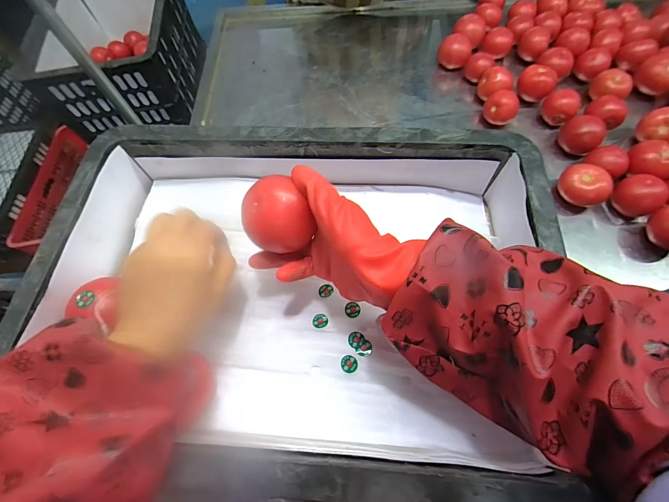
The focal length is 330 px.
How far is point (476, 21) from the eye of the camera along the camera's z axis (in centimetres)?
72.4

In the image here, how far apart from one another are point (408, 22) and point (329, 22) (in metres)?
0.212

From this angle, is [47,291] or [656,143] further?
[656,143]

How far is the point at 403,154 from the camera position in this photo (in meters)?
0.365

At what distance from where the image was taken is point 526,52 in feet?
2.353

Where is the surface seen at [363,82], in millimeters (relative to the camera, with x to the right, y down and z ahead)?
(67, -383, 754)

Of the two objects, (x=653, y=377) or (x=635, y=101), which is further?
(x=635, y=101)

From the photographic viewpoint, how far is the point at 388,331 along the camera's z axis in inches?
9.08

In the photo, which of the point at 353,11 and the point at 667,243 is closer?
the point at 667,243

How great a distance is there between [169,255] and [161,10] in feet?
2.796

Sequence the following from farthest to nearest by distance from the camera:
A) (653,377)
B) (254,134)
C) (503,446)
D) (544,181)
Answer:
(254,134)
(544,181)
(503,446)
(653,377)

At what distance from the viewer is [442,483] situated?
8.84 inches

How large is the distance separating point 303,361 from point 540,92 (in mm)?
694

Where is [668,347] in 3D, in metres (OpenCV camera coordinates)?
(0.182, 0.053, 0.181)

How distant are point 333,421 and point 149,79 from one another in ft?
2.796

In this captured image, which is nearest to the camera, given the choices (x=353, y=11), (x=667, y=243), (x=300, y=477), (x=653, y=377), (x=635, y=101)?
(x=653, y=377)

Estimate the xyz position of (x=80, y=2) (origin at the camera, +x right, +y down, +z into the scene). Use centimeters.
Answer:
(-72.7, -71.2, 95.2)

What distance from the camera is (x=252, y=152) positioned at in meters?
0.380

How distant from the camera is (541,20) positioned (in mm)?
719

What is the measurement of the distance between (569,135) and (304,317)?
1.960 ft

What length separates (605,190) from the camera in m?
0.540

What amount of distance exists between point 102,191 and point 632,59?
0.958m

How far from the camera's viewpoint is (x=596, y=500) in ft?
0.702
